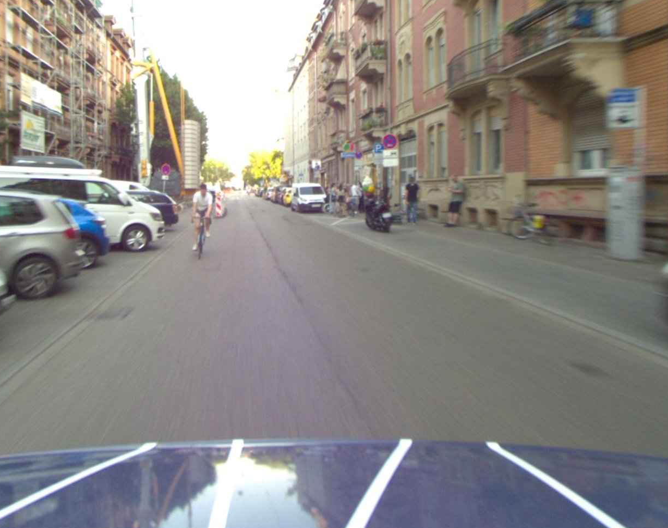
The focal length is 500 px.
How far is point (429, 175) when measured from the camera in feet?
69.3

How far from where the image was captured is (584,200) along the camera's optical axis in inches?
476

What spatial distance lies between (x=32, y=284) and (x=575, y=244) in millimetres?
11412

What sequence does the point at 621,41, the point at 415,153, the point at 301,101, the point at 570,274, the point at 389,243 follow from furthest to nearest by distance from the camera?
the point at 301,101 > the point at 415,153 > the point at 389,243 > the point at 621,41 > the point at 570,274

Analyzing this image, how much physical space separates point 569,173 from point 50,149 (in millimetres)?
27636

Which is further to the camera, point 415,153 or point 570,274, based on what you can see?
point 415,153

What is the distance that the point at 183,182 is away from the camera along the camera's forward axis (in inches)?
1156

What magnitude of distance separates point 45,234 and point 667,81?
10.8m

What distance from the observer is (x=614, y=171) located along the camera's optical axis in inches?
437

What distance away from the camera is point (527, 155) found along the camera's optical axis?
13983 mm

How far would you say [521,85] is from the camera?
40.2ft

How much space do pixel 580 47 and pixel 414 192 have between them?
9325mm

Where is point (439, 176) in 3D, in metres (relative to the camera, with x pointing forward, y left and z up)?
(20.14, -3.91, 3.52)

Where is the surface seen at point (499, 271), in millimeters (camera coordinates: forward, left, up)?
(9960, -2893, -39)

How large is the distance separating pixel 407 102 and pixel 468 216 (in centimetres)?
806

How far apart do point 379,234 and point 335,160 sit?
76.5 ft

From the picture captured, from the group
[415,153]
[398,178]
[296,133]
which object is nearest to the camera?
[415,153]

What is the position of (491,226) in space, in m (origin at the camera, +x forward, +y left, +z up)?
(16.24, -4.55, 1.26)

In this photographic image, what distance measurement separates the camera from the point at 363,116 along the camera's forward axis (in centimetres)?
2745

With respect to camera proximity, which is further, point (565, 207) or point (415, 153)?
point (415, 153)

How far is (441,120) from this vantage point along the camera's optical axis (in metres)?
19.4

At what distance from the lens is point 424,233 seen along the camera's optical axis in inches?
674

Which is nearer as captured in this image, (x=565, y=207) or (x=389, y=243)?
(x=565, y=207)
